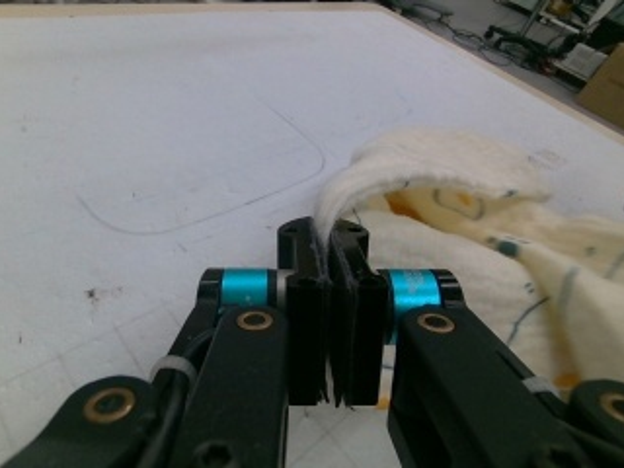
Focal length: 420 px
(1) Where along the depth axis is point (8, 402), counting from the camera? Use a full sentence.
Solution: In this image, the depth of point (8, 402) is roughly 4.7 in.
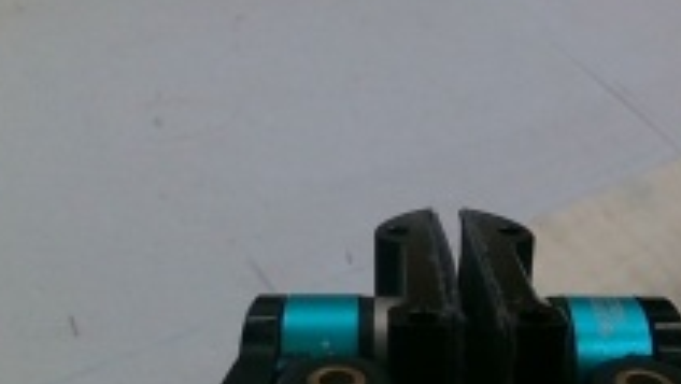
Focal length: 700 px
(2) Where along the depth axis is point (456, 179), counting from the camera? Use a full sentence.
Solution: In this image, the depth of point (456, 179) is roughly 8.0 in.
